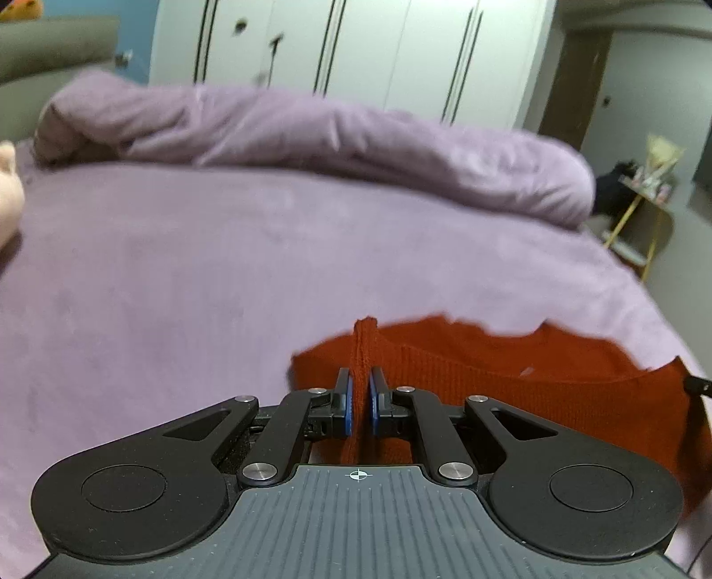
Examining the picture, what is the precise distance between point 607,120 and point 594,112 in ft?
0.719

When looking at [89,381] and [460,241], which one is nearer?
[89,381]

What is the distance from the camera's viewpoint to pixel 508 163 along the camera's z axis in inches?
29.83

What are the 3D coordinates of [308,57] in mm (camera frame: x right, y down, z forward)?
(-283, -1396, 1568)

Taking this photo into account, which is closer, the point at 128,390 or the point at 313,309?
the point at 128,390

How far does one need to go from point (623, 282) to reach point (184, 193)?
0.956 metres

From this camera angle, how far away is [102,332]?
262 mm

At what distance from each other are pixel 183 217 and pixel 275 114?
0.345 meters

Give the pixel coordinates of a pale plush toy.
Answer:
(7, 187)

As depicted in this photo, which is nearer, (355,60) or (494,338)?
(494,338)

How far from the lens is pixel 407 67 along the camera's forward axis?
63.27 inches

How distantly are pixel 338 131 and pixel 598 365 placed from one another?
64.9 cm

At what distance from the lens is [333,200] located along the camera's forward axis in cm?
60.7

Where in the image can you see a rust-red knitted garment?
[512,378]

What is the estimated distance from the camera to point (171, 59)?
1485mm

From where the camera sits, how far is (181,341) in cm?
28.2

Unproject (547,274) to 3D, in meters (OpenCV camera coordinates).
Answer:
(0.349, -0.039, 0.537)

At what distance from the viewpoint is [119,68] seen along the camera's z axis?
1.198 meters

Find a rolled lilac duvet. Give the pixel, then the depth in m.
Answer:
[334,142], 0.662 m

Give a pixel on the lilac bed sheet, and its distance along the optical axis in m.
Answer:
[178,276], 0.355 m

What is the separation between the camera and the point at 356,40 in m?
1.508
